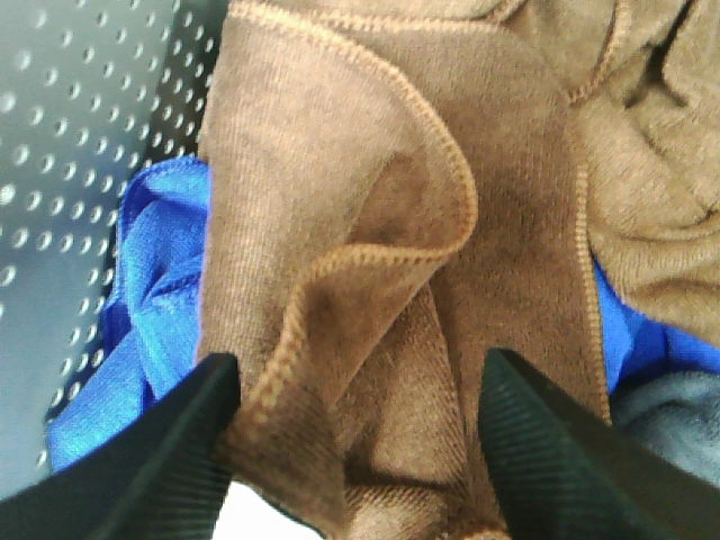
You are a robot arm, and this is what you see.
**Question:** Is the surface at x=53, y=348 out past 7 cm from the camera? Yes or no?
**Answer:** Yes

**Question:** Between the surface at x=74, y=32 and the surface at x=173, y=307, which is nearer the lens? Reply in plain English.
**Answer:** The closer one is the surface at x=74, y=32.

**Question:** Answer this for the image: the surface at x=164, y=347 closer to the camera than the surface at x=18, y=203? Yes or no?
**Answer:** No

